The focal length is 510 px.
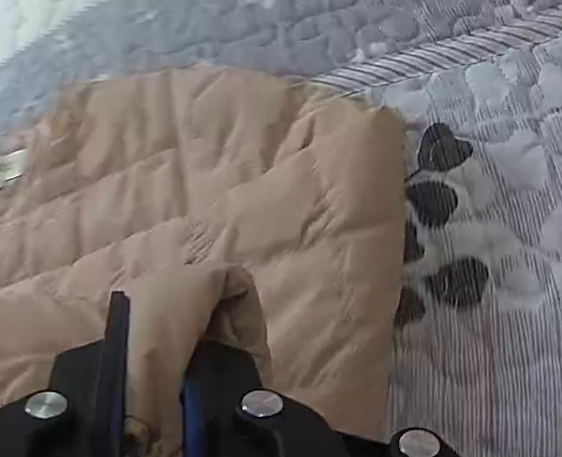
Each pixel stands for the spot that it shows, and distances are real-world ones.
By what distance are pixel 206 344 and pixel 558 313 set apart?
14.7 cm

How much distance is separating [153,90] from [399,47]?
0.14 m

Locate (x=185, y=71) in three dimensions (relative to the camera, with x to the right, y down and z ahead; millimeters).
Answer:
(-52, -89, 276)

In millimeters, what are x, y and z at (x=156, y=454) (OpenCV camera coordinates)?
(-24, 49, 99)

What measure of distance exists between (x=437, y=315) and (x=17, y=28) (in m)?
0.48

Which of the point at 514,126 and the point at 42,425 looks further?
the point at 514,126

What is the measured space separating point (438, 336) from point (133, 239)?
5.91 inches

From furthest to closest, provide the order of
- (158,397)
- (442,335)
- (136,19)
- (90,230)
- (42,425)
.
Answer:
(136,19) → (90,230) → (442,335) → (158,397) → (42,425)

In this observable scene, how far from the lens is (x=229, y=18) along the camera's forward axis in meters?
0.30

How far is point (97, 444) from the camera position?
7.2cm

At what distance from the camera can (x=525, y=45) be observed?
0.21m

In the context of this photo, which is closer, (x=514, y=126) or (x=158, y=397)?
(x=158, y=397)

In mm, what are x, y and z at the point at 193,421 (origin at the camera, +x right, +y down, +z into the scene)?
(-13, 33, 81)

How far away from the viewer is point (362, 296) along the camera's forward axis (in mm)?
184

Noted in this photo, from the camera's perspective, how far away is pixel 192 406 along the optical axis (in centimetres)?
8.5

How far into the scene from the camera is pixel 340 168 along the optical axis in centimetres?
20.3

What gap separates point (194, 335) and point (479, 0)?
0.730ft

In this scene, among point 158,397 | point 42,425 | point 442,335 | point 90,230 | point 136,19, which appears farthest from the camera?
point 136,19

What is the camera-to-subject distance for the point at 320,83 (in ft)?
0.85

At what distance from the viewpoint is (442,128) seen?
22.3cm

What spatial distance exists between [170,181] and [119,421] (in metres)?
0.18

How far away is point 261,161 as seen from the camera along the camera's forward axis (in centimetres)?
23.1

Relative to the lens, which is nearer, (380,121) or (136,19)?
(380,121)
